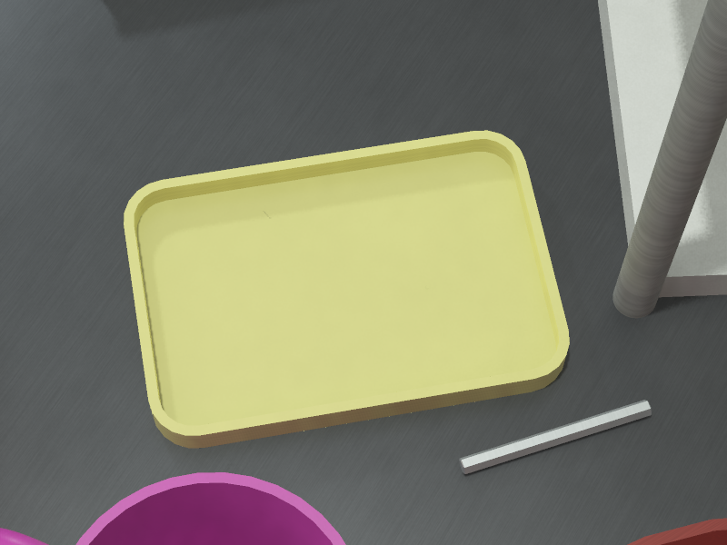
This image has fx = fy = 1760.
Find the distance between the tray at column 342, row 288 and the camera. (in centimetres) I'd say 59.1 centimeters.
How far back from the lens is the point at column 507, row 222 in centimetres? Looks like 60.2 centimeters.
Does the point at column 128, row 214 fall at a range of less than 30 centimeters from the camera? no
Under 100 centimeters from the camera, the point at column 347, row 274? yes
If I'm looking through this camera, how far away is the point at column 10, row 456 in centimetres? 56.8 centimeters or so.
